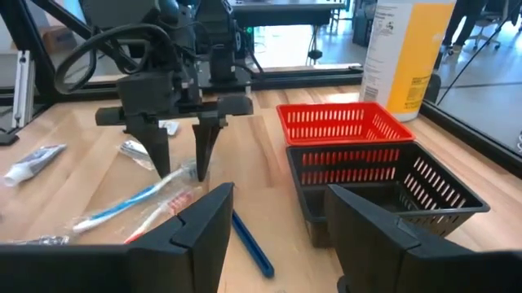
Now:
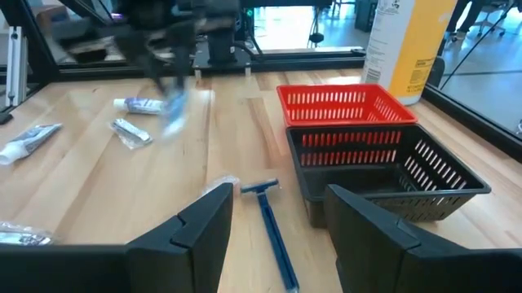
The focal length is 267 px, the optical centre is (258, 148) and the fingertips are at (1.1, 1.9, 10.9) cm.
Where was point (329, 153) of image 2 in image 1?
[330, 171]
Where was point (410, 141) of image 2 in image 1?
[409, 158]
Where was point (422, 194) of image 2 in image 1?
[423, 213]
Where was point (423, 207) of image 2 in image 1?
[424, 226]
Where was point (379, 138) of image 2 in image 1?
[378, 156]
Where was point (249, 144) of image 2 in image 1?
[250, 163]
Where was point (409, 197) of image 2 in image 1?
[409, 216]
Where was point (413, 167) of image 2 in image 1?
[413, 184]
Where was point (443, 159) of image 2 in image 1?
[441, 176]
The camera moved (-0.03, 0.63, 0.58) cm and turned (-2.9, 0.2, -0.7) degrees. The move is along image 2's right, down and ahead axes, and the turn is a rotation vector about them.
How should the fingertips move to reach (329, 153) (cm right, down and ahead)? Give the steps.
Match in image 1: (330, 171)
Lens distortion: small
Corrected for the turn = (330, 171) rotated by (2.9, -0.2, 0.7) degrees = (329, 158)
Shift in y = 158 - 153 = 5 px, too small to triangulate
Depth by eye ~ 30.6 cm
Right of the camera = (x - centre x) * depth / focal length = (329 - 258) * 30.6 / 267 = 8.1 cm
Down from the camera = (y - centre y) * depth / focal length = (153 - 148) * 30.6 / 267 = 0.6 cm
Offset = (right, down, depth) - fingertips = (8.1, 0.6, 30.6) - (1.1, 1.9, 10.9) = (7.0, -1.3, 19.7) cm
Between the fingers? no
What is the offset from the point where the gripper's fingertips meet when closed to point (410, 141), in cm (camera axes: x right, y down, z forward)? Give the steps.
Match in image 1: (409, 158)
Lens distortion: small
Corrected for the turn = (409, 158) rotated by (2.9, -0.2, 0.7) degrees = (408, 146)
Shift in y = 146 - 141 = 5 px, too small to triangulate
Depth by eye ~ 30.1 cm
Right of the camera = (x - centre x) * depth / focal length = (410 - 258) * 30.1 / 267 = 17.1 cm
Down from the camera = (y - centre y) * depth / focal length = (141 - 148) * 30.1 / 267 = -0.8 cm
Offset = (right, down, depth) - fingertips = (17.1, -0.8, 30.1) - (1.1, 1.9, 10.9) = (16.0, -2.7, 19.2) cm
Between the fingers? no
